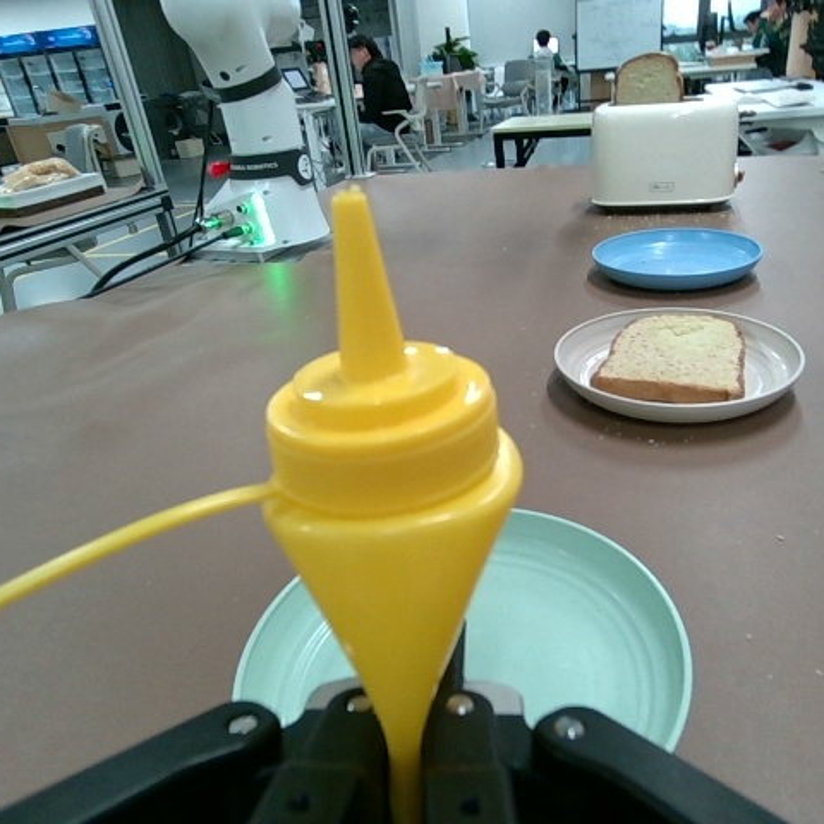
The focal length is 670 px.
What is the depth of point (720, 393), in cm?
49.6
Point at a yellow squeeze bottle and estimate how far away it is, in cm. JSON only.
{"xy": [395, 464], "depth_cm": 9.0}
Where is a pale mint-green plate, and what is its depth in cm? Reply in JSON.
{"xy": [570, 622], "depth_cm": 32.7}
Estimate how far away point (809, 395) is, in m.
0.519
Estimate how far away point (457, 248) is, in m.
0.992
